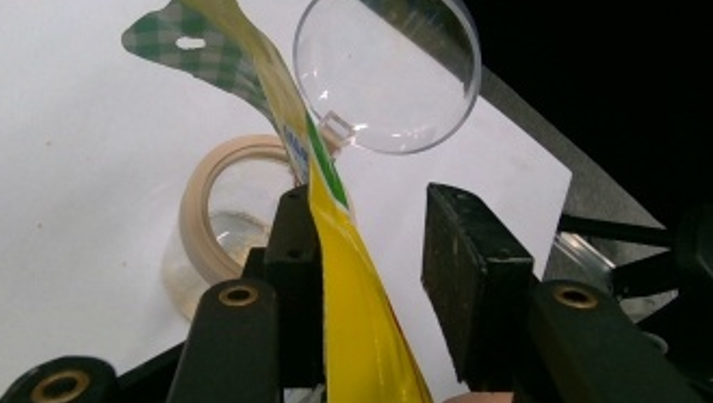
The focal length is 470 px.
> How far away does the point at (176, 133) sit from the point where this was shot (inches)? Roughly is fine. Digits only.
12
> Depth reading at the point at (76, 269) (inches)? Roughly is fine. Digits only.
10
> How far do you reckon the point at (128, 228) is from the point at (176, 133) (inches)? Roughly is fine. Digits only.
3
